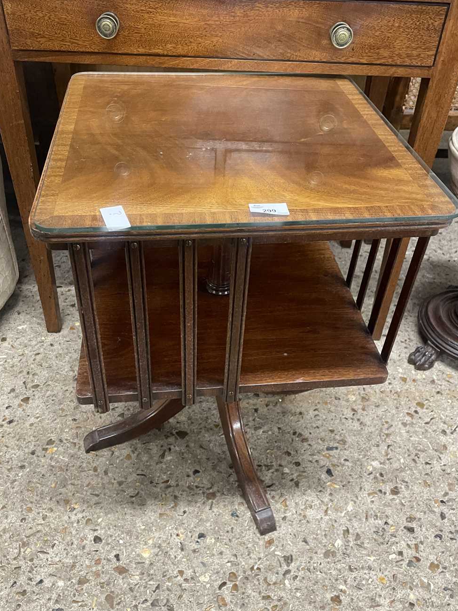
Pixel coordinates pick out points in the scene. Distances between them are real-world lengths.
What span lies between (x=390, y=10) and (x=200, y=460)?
3.27 ft

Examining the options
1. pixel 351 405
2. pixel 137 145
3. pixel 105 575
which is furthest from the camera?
pixel 351 405

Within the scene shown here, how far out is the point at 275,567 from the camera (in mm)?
1060

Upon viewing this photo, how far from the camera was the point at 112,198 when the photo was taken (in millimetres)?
731

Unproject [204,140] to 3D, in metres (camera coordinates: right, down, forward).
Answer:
(-0.04, -0.26, 0.88)

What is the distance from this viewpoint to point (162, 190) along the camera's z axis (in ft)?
2.48

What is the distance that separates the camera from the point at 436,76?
1.13m

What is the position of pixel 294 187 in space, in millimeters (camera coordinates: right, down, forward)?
(93, -168, 782)

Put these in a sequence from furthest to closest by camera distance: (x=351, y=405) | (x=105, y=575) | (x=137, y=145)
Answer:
(x=351, y=405) > (x=105, y=575) > (x=137, y=145)

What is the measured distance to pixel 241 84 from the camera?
1.07 m

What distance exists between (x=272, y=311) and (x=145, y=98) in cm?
45

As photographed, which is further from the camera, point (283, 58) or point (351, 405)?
point (351, 405)

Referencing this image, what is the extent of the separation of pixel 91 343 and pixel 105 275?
28 centimetres

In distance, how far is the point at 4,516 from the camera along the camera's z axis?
3.66 ft

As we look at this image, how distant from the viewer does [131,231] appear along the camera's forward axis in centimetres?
69

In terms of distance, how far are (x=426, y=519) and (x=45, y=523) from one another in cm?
77

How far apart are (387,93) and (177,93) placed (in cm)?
93

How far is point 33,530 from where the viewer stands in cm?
109

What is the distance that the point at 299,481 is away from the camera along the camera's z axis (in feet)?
3.96

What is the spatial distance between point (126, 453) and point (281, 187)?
745 millimetres

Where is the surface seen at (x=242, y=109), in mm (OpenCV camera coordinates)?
(23, -348, 975)

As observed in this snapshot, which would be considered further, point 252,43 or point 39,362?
point 39,362

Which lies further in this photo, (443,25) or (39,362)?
(39,362)
